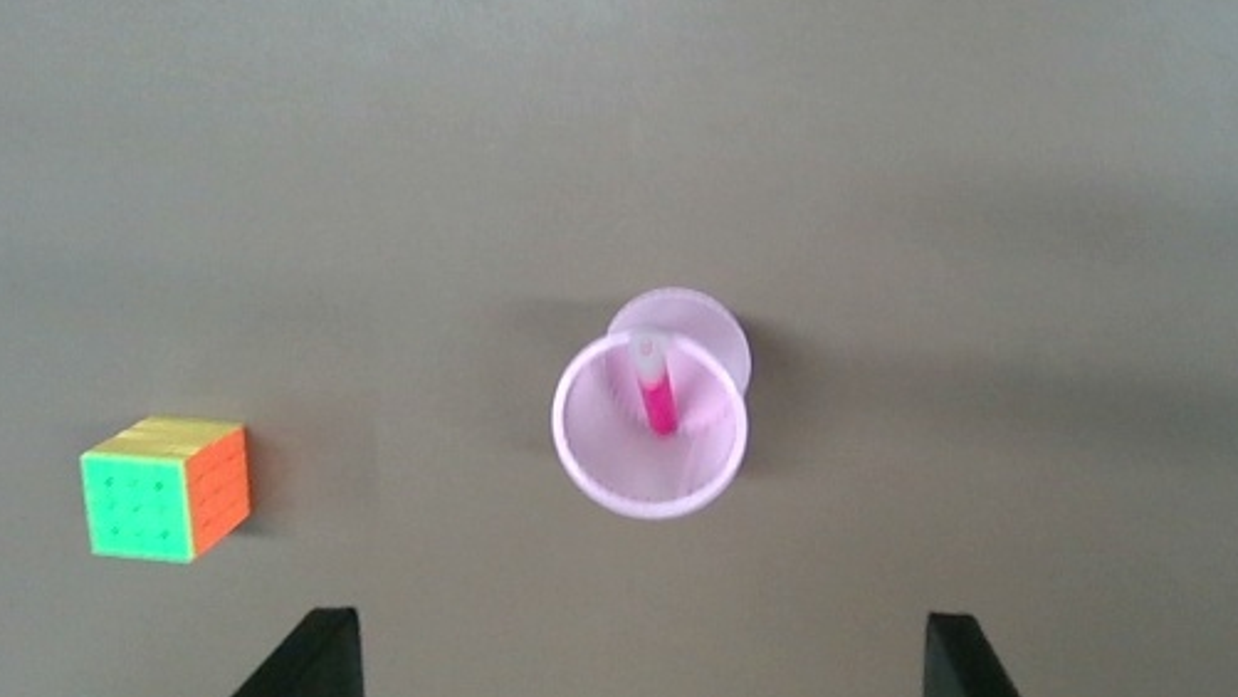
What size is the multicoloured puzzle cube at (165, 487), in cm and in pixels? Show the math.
Physical size ~ 8.5 cm
Edge pixels: (165, 416), (165, 559)
Size in pixels = 559 - 416 = 143 px
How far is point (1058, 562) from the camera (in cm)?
53.8
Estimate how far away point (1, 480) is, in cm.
59.0
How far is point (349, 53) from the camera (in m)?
0.51
